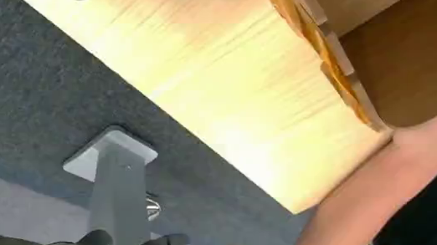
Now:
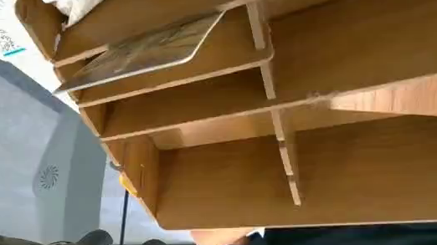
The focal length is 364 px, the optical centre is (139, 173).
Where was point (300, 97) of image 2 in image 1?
out of view
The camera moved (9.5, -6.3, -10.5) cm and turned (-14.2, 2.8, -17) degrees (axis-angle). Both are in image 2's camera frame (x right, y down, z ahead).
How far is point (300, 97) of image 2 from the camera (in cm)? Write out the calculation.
In image 1: out of view, so can't triangulate
Estimated depth ≈ 16.2 cm
